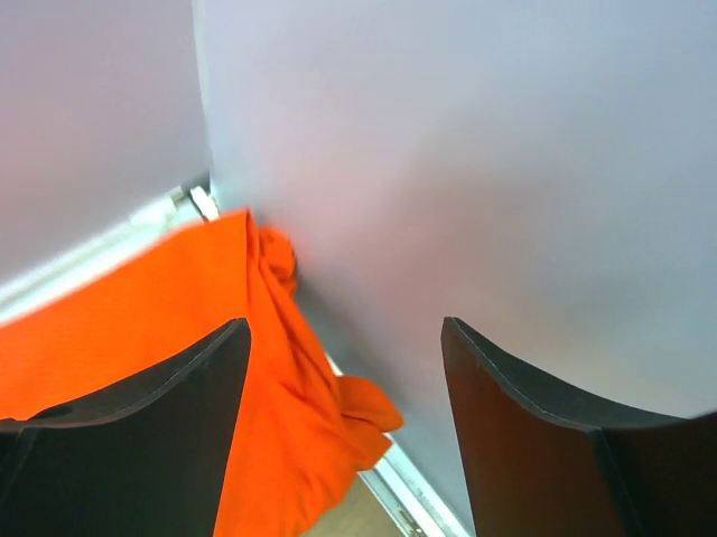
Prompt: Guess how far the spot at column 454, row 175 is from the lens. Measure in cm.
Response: 13.7 centimeters

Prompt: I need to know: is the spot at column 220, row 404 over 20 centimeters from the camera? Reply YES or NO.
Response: NO

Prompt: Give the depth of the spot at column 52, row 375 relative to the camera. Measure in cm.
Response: 22.6 centimeters

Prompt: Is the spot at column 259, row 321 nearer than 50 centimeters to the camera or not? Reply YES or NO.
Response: YES

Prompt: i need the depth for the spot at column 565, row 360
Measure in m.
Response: 0.148 meters

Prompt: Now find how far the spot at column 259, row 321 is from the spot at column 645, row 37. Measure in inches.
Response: 9.0 inches

